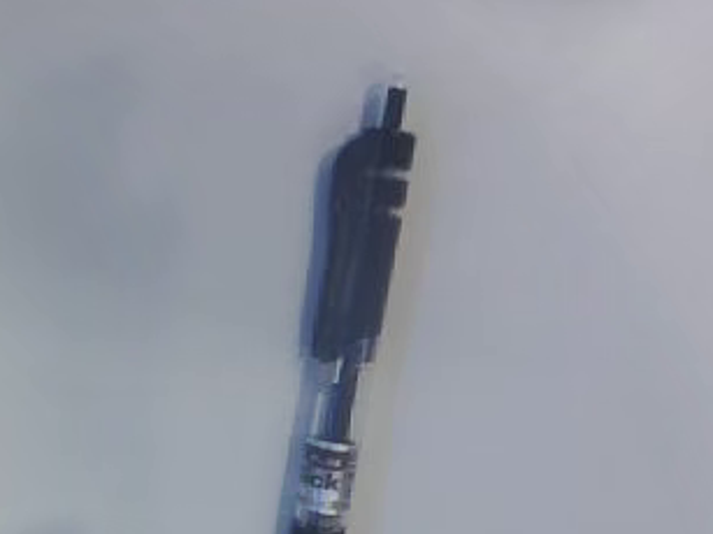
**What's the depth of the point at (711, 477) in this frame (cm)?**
roughly 25.9 centimeters

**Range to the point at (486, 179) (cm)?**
roughly 24.7 centimeters

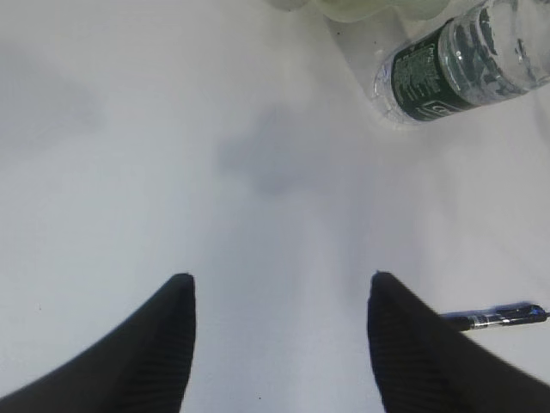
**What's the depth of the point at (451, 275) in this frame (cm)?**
roughly 35.9 centimeters

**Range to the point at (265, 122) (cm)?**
roughly 31.1 centimeters

